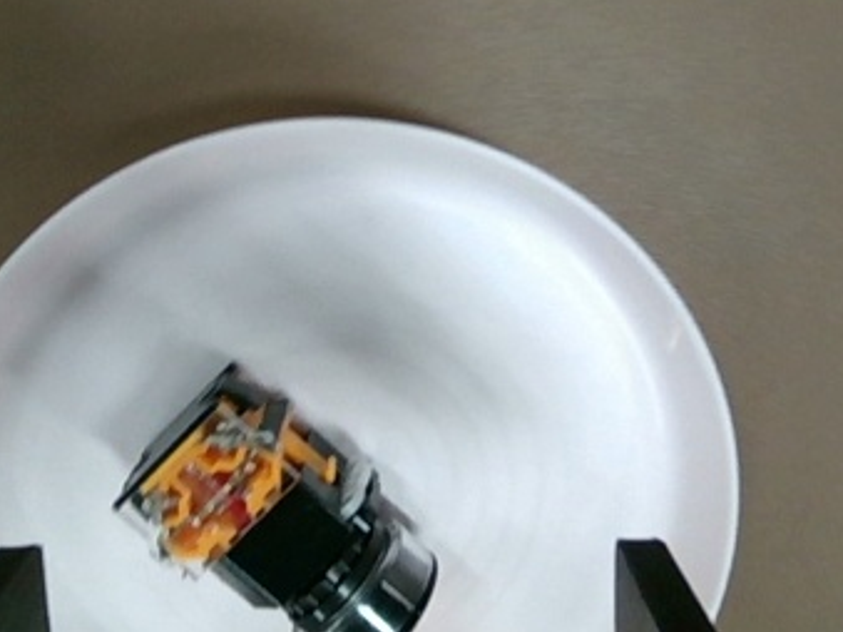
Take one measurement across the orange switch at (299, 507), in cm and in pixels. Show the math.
True span ≈ 3.8 cm
Endpoints: (241, 595), (340, 448)
Span in the image = sqrt((340 - 241)^2 + (595 - 448)^2) = 177 px
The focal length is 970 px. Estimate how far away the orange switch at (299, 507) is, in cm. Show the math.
Distance from the camera = focal length * true span / span in the image = 970 * 3.8 / 177 = 20.8 cm
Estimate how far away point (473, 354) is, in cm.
22.5
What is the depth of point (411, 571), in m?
0.210
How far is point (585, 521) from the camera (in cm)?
23.4
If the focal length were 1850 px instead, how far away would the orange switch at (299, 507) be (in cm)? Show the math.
Distance from the camera = focal length * true span / span in the image = 1850 * 3.8 / 177 = 39.7 cm
